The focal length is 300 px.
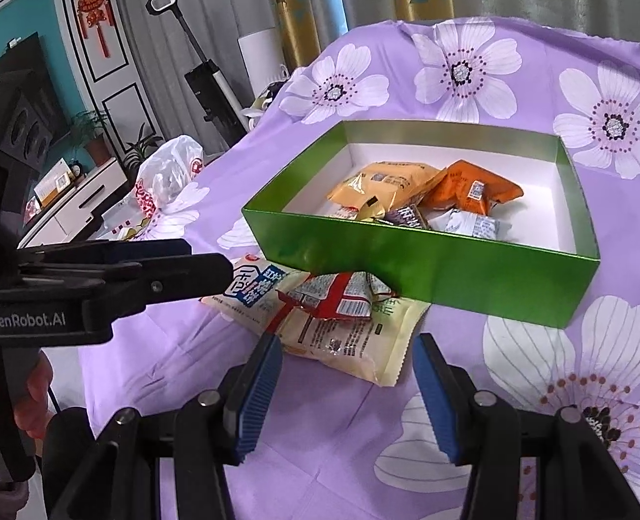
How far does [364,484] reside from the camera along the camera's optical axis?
0.135 metres

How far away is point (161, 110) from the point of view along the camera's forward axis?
6.267 feet

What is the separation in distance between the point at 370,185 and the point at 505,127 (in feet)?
0.554

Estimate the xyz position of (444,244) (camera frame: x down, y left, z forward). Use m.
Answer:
(-0.010, -0.074, 0.170)

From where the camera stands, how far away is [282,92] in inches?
24.89

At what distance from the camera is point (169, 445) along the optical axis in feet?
0.212

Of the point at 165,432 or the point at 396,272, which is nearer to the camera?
the point at 165,432

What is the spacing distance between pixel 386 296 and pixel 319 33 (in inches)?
44.31

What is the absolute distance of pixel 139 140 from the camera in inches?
76.72

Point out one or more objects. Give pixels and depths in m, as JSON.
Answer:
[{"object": "purple floral cloth", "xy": [595, 385], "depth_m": 0.123}]

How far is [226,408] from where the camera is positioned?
7.4 cm

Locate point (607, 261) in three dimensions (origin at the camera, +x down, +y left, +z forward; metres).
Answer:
(0.000, -0.260, 0.181)

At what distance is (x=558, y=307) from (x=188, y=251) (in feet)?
0.818

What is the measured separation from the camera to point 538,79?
0.341 meters

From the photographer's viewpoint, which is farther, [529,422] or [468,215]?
[468,215]

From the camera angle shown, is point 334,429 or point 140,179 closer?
point 334,429

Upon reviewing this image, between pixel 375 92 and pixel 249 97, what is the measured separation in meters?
1.044

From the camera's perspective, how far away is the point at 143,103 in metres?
1.872
